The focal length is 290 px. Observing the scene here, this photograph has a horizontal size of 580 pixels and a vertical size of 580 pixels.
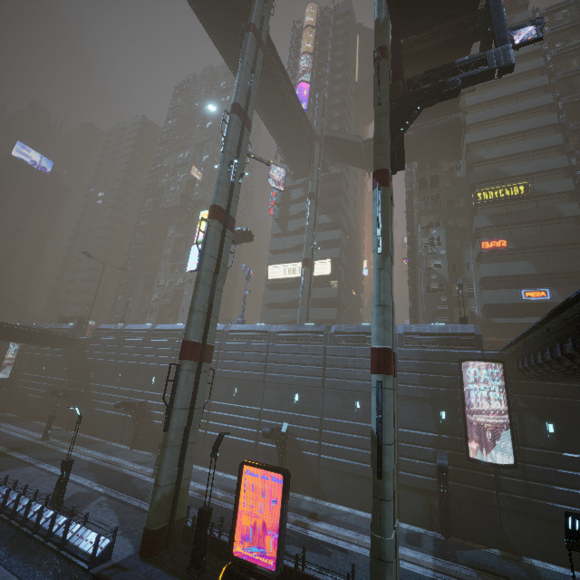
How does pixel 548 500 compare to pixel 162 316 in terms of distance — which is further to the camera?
pixel 162 316

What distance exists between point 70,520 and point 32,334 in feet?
111

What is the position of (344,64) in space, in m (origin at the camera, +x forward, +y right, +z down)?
(53.69, 10.15, -41.69)

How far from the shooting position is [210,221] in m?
18.9

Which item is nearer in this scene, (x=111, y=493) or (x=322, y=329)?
(x=111, y=493)

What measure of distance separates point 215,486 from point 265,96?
135ft

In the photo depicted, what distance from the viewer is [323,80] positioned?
5484 centimetres

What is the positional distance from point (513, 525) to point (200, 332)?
73.6 ft

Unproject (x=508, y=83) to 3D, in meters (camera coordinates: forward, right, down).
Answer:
(37.12, 28.02, -26.39)

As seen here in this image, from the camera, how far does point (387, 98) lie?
53.2 ft

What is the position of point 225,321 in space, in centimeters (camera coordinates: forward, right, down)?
(6091, -1361, 657)

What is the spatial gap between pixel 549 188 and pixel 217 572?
43.0m

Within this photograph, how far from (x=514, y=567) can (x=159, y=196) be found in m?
77.7

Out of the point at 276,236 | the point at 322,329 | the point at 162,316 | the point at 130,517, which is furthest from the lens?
the point at 162,316

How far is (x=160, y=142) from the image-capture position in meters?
73.5

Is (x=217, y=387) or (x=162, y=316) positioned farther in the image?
(x=162, y=316)

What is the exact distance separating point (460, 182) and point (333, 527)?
40.5m

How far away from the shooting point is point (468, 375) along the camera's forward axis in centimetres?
2105

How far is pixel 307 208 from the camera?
117 feet

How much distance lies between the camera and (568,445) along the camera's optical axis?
1786 centimetres

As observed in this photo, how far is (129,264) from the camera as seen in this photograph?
64875 millimetres

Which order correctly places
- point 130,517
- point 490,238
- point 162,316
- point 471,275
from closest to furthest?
1. point 130,517
2. point 490,238
3. point 471,275
4. point 162,316

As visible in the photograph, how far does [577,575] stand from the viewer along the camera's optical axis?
51.4ft
